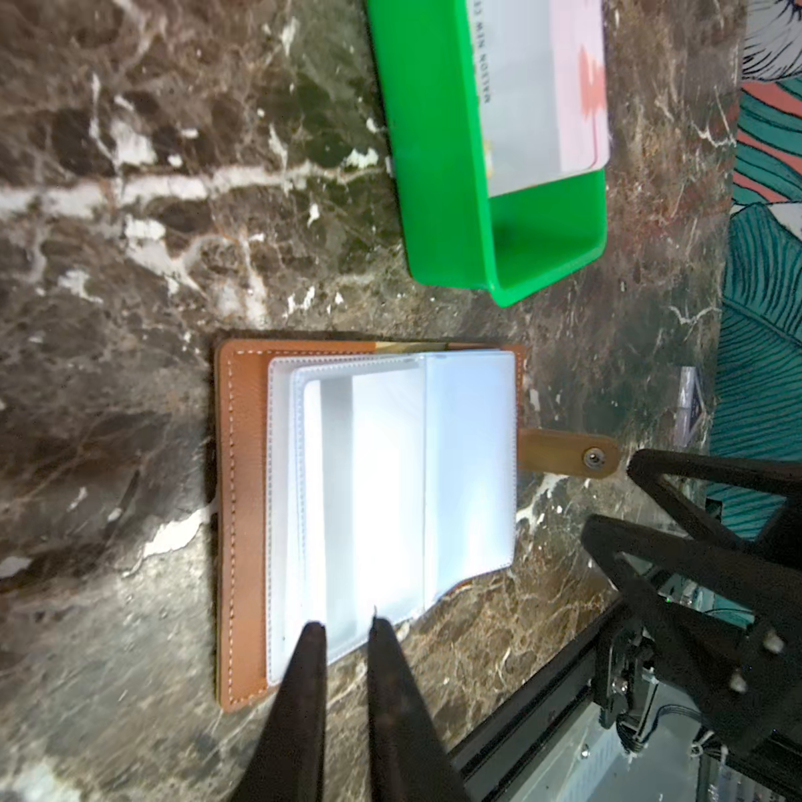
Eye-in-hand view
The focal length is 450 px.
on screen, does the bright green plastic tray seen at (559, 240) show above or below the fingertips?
Above
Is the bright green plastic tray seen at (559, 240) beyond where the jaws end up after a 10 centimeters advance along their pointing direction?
Yep
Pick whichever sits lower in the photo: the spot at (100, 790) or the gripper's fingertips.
The spot at (100, 790)
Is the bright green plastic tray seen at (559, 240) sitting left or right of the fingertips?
Right
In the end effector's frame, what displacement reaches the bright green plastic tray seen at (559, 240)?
10.0 centimeters to the right, 5.2 centimeters up, 14.6 centimeters forward
